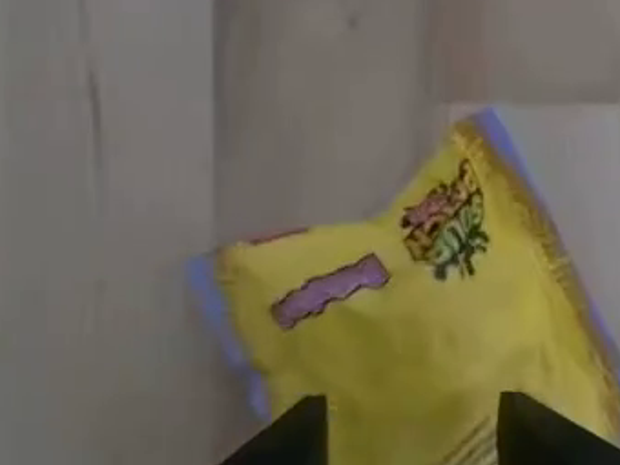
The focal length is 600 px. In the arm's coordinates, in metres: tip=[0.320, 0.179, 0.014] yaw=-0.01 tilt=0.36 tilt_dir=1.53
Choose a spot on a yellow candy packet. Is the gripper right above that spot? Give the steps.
Yellow candy packet: pixel (420, 358)
Spot straight below the gripper: (398, 412)
Error right in the picture ≈ 0.004 m
Error up in the picture ≈ 0.010 m
Picture right, in the arm's axes = (cos(yaw), sin(yaw)) = (cos(-0.01), sin(-0.01)) = (1.000, -0.010)
Picture up, in the arm's axes = (-sin(yaw), cos(yaw)) = (0.010, 1.000)
Move = error right × picture right + error up × picture up = 0.004 × (1.000, -0.010) + 0.010 × (0.010, 1.000) = (0.004, 0.010) m
Target = tip + move = (0.320, 0.179) + (0.004, 0.010) = (0.324, 0.189) m
Length of the move = √(0.004² + 0.010²) = 0.011 m
Lined up (within 0.02 m)? 0.011 < 0.02, so yes
